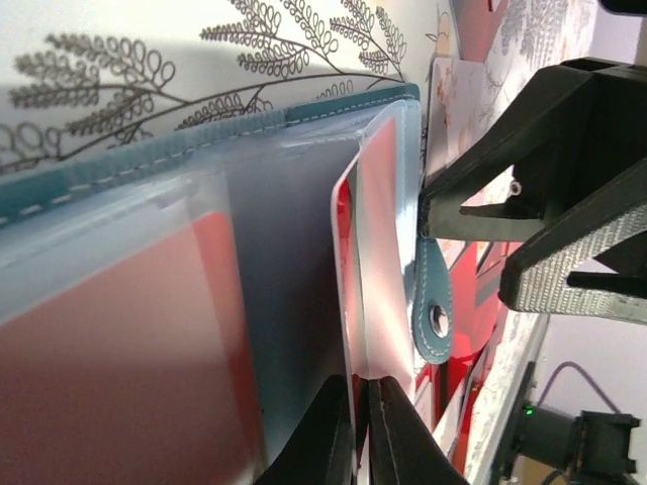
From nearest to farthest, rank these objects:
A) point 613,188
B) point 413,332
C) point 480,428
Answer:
point 613,188 < point 413,332 < point 480,428

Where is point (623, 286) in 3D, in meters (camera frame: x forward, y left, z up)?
(0.118, -0.085, -0.012)

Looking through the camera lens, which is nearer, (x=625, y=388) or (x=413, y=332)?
(x=413, y=332)

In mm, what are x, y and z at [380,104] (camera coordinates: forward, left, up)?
(110, -15, 35)

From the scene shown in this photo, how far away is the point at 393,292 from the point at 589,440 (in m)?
0.500

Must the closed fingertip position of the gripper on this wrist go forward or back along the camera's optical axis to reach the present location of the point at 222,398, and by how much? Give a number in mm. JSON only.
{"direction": "back", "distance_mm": 17}

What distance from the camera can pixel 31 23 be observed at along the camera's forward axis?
47mm

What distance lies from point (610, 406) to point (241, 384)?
3.042 ft

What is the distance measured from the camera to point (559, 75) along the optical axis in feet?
0.472

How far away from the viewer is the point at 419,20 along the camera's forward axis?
12.0cm

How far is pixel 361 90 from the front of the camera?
0.338 ft

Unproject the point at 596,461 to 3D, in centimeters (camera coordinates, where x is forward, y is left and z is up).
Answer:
(44.9, -29.6, -23.7)

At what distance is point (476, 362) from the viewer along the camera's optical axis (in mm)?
266

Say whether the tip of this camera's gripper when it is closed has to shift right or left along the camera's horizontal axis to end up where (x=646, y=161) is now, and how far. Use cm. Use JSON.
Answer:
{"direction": "right", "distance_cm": 7.3}

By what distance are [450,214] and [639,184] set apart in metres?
0.052

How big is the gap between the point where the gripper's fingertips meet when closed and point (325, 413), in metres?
0.023

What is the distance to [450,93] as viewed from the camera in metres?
0.150

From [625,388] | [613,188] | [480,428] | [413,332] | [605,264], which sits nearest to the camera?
[613,188]

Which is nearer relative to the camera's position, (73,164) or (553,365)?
(73,164)

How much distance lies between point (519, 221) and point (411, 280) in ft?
0.182

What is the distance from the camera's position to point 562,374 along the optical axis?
80.6 cm

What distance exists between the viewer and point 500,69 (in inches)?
7.89

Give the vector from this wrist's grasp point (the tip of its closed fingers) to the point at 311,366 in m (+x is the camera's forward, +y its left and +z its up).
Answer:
(0.002, 0.011, 0.007)

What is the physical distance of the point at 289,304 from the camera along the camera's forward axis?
3.49 inches

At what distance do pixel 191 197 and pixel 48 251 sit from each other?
2.0cm

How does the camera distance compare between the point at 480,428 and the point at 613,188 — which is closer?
the point at 613,188
